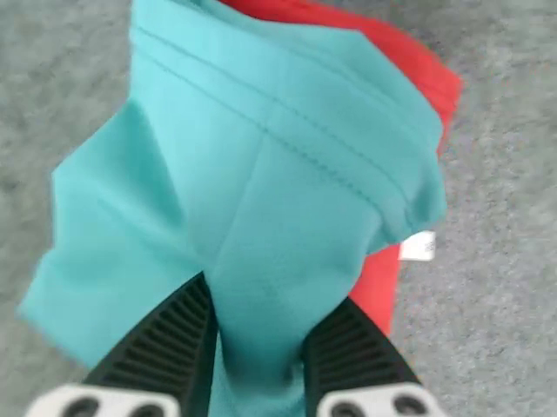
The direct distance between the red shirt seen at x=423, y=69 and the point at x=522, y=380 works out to 0.232 m.
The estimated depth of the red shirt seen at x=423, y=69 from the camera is 0.176 m.
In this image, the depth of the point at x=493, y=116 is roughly 0.238 m.
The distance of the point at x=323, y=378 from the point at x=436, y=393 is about 0.222 m.
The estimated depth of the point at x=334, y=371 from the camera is 0.087 m.
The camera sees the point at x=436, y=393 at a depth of 0.267 m.
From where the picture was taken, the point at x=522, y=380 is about 0.275 m away.
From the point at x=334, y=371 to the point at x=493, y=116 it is 0.211 m.
